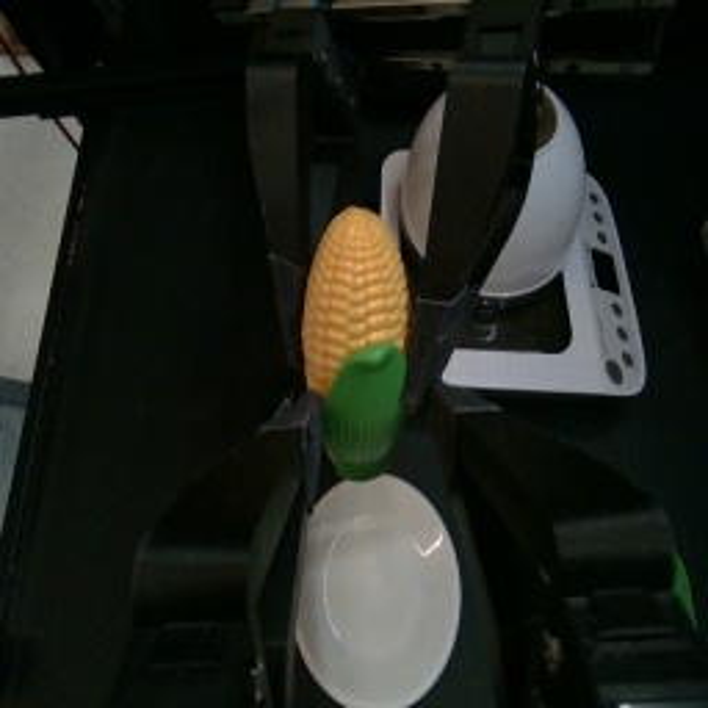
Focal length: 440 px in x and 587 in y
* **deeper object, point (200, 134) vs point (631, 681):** Point (200, 134)
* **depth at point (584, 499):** 77 millimetres
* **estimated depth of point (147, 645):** 69 millimetres
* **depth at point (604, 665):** 65 millimetres
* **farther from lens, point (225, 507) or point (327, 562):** Point (327, 562)
